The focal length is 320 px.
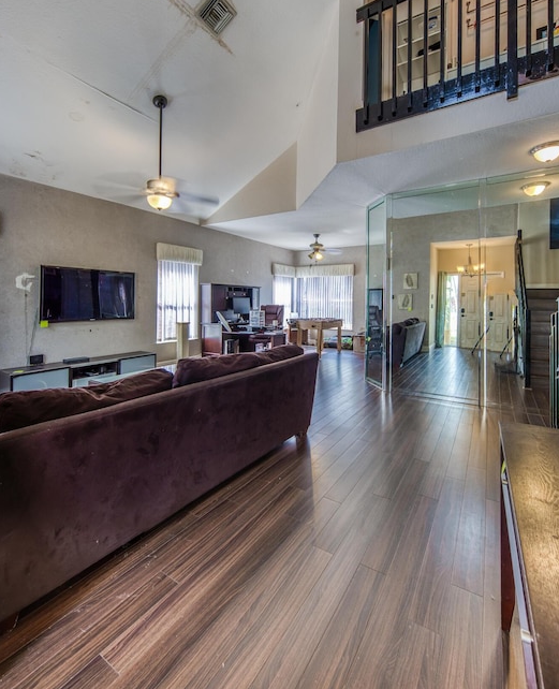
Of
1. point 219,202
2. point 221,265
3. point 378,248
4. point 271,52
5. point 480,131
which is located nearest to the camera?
point 480,131

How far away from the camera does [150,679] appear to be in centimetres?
118

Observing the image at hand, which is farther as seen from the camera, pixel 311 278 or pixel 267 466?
pixel 311 278

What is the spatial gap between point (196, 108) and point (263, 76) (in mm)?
815

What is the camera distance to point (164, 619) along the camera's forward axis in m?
1.39

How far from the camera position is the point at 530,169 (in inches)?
124

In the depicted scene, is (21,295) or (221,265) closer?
(21,295)

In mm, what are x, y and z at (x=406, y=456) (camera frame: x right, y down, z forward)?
(1017, 873, 2564)

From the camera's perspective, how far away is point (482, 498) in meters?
2.00

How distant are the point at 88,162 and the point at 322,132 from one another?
2.91 meters

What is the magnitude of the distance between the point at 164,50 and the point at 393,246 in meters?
3.22

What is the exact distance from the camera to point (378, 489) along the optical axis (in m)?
2.14

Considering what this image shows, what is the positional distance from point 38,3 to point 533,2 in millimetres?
4309

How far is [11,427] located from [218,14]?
137 inches

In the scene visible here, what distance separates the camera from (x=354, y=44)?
2793 millimetres

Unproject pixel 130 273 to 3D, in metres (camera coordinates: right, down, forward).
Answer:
(-2.31, -1.16, 5.24)

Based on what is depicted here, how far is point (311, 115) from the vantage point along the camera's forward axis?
12.7 ft

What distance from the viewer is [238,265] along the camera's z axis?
284 inches

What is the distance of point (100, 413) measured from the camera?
1.51 metres

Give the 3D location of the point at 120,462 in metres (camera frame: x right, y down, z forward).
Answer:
(-0.72, 0.53, 1.60)

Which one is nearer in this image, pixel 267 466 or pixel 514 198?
pixel 267 466

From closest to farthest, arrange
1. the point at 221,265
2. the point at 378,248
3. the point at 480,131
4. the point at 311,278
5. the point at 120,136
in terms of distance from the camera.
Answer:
1. the point at 480,131
2. the point at 120,136
3. the point at 378,248
4. the point at 221,265
5. the point at 311,278

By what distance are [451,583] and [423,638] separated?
0.32m
